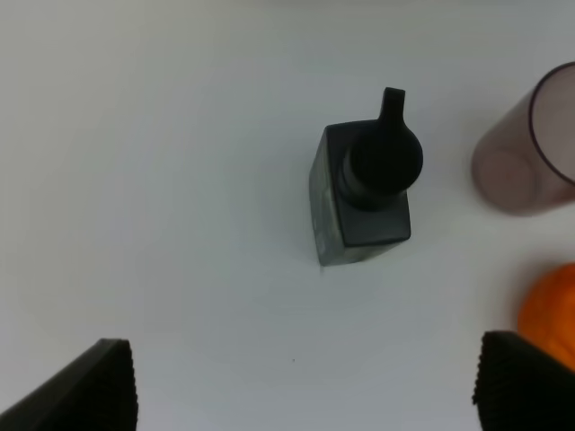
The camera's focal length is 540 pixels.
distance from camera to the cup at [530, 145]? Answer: 27.8 cm
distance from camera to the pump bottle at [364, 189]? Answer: 22.9 cm
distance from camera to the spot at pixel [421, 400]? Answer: 34.0 cm
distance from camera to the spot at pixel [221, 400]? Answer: 33.4 cm
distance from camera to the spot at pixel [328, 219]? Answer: 28.0 cm
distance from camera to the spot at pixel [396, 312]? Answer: 35.2 cm
